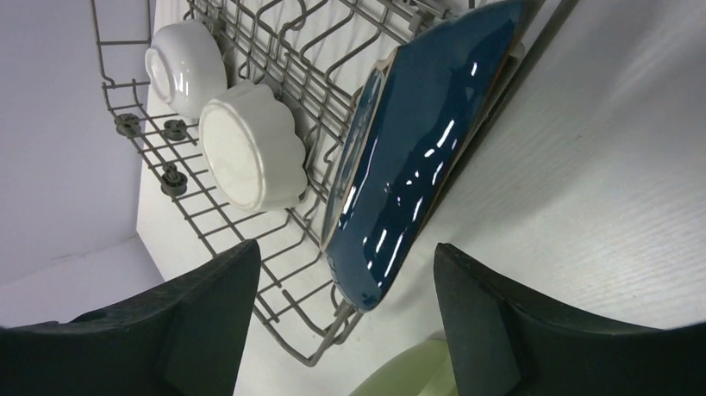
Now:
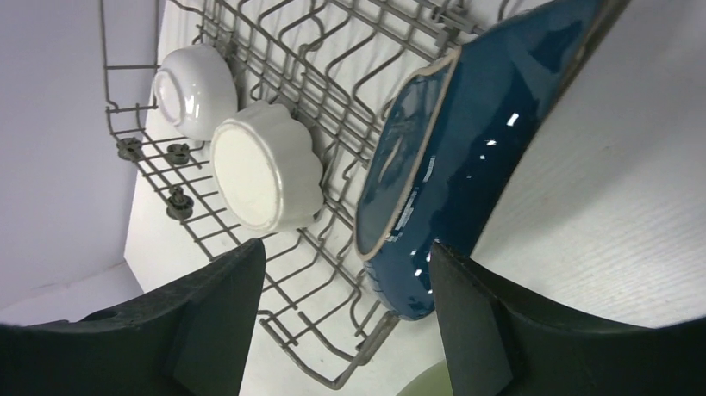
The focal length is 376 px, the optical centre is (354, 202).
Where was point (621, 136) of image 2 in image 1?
[593, 125]
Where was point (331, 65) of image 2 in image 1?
[312, 45]
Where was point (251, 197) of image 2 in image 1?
[237, 178]
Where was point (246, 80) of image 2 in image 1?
[235, 58]
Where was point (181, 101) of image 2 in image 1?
[170, 79]
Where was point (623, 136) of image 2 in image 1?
[596, 125]
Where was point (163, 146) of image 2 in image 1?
[159, 122]
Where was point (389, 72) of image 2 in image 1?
[367, 54]
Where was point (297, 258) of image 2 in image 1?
[286, 237]
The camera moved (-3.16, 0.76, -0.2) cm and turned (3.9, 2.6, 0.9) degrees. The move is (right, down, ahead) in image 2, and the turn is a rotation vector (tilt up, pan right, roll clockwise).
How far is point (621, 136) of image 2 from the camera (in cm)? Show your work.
Match in image 1: (593, 125)
Lens distortion: small
Corrected for the turn = (593, 125) rotated by (-3.9, -2.6, -0.9) degrees = (566, 150)
Disparity in x = 566 - 621 = -55 px
Pixels from centre = 566 - 354 = 212 px
Depth = (focal length · move right - pixels from centre · move ahead) / disparity = (376 · (-3.16) - 212 · (-0.2)) / (-55) = (-1188.16 - (-42.4)) / (-55) = -1145.76 / (-55) = 20.8 cm
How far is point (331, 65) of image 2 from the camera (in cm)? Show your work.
Match in image 1: (312, 45)
Lens distortion: small
Corrected for the turn = (312, 45) rotated by (-3.9, -2.6, -0.9) degrees = (294, 74)
Disparity in x = 294 - 331 = -37 px
Pixels from centre = 294 - 354 = -60 px
Depth = (focal length · move right - pixels from centre · move ahead) / disparity = (376 · (-3.16) - (-60) · (-0.2)) / (-37) = (-1188.16 - 12) / (-37) = -1200.16 / (-37) = 32.4 cm
